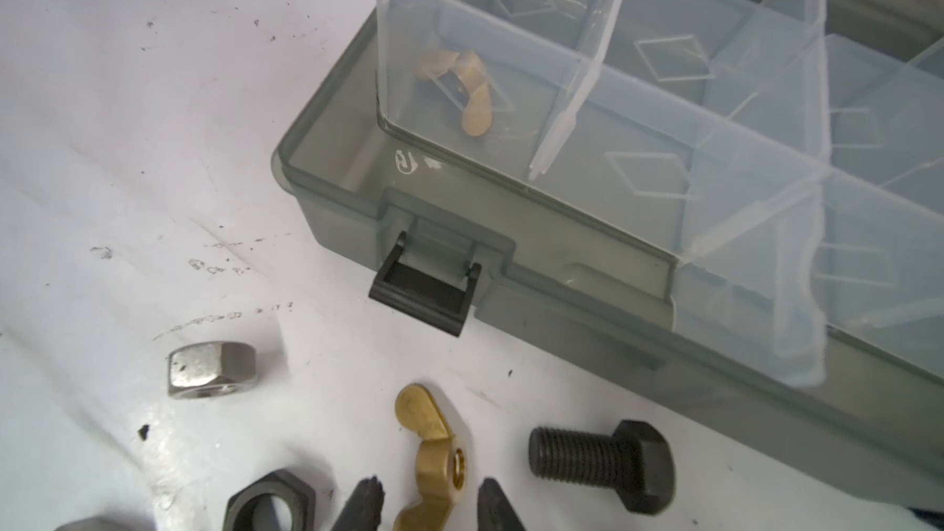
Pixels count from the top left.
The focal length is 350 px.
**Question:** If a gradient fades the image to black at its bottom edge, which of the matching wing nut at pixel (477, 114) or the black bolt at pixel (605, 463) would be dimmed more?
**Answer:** The black bolt.

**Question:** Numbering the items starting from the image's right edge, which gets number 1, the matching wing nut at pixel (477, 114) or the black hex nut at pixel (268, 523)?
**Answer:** The matching wing nut.

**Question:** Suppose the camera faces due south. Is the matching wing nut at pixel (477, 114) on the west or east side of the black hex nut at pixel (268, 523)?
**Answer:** West.

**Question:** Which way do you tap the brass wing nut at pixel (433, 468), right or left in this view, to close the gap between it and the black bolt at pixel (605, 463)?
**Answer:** Right.

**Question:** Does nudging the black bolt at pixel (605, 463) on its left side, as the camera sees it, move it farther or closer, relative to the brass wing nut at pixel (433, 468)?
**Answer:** Farther.

